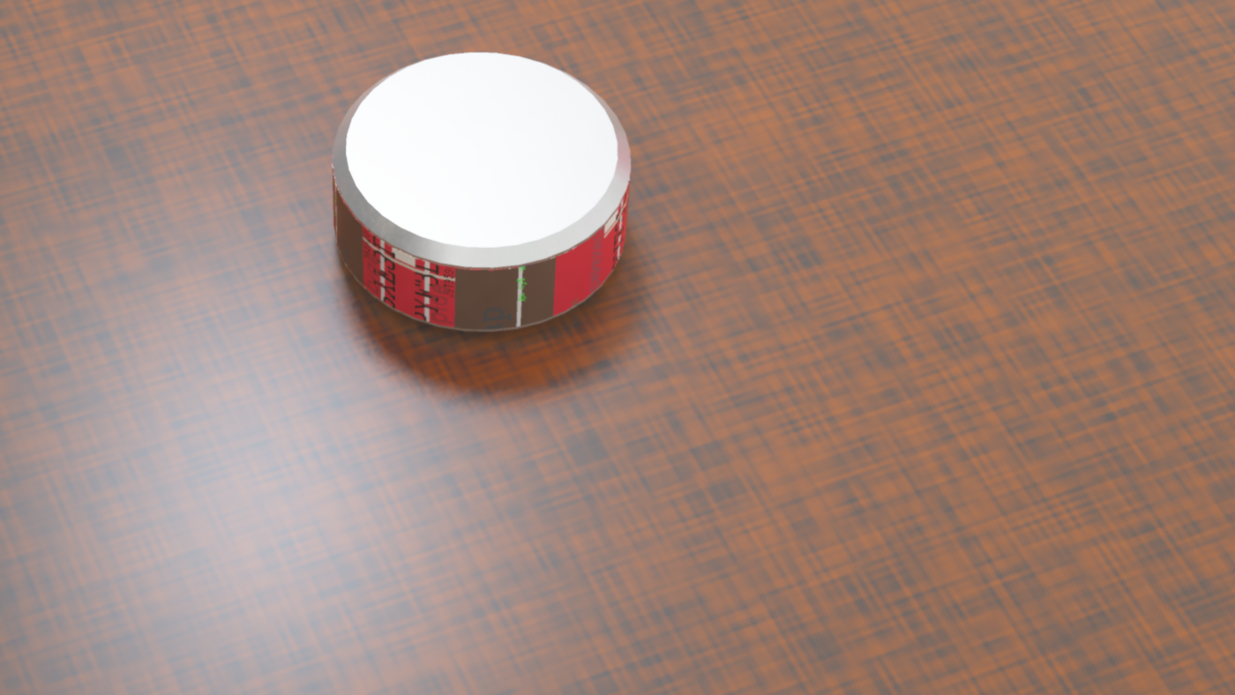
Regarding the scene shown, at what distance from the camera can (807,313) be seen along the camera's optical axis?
97.0 cm

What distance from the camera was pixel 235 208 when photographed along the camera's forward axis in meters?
0.986

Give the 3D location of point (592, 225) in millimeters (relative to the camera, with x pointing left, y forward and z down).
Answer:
(7, 945, -34)

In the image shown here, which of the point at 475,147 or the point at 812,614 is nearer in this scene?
the point at 812,614

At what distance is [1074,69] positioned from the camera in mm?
1042

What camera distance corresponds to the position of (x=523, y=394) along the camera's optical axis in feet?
3.101

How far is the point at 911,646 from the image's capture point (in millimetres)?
894

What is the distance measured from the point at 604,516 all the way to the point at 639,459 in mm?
22

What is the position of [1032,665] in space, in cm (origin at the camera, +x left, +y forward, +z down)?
(-11.0, 89.2, 8.4)

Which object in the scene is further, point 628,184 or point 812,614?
point 628,184

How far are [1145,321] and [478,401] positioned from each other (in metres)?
0.195

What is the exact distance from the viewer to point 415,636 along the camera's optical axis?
88.9 cm

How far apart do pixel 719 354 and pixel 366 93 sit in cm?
12.7

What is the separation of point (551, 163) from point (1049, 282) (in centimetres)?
15.0

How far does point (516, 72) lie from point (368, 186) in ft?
0.205

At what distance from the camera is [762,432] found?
3.085ft

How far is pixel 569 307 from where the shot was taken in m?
0.960

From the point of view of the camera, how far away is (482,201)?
0.945 m

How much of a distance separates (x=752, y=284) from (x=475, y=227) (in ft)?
0.290

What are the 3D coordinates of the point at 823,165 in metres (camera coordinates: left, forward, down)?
(-0.062, 1.009, -0.054)
